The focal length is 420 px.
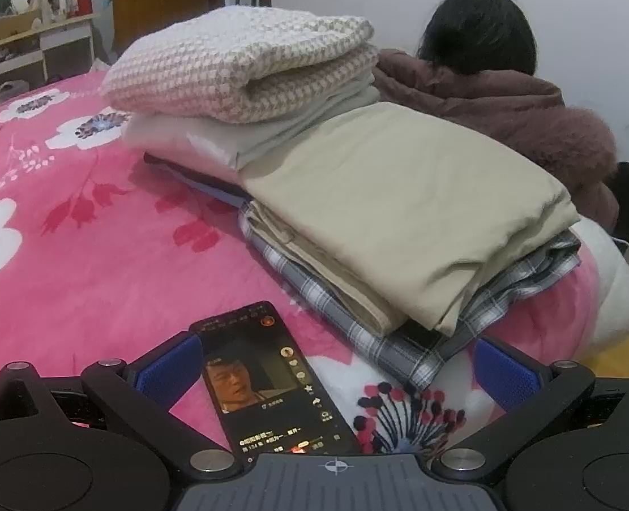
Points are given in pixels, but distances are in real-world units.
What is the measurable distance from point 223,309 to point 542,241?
0.28 metres

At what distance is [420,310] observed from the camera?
0.827 feet

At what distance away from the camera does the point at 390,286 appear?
0.27 m

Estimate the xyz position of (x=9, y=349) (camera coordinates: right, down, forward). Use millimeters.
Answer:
(-287, 91, 317)

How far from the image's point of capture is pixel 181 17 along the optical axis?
217.3 cm

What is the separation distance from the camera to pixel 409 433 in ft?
0.93

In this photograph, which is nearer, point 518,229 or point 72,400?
point 72,400

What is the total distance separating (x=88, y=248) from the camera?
445 millimetres

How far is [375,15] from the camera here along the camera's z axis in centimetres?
139.9

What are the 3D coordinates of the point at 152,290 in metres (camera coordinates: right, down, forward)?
(-0.156, 0.034, 0.389)

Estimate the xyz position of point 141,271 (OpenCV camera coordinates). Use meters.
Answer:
(-0.178, 0.017, 0.412)

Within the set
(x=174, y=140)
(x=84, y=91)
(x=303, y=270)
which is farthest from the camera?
(x=84, y=91)

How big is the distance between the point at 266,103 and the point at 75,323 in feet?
0.91

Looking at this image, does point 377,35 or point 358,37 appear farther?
point 377,35

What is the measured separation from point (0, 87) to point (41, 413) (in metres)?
2.20

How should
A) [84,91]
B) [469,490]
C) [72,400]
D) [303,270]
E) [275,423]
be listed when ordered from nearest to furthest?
[469,490], [72,400], [275,423], [303,270], [84,91]

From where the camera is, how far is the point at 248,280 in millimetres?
399

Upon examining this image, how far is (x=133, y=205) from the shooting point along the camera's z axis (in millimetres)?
524

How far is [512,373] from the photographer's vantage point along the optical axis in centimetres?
10.8

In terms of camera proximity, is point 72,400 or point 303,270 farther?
point 303,270

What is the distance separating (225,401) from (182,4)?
100.35 inches

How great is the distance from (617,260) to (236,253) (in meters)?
0.46

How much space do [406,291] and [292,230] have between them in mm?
131
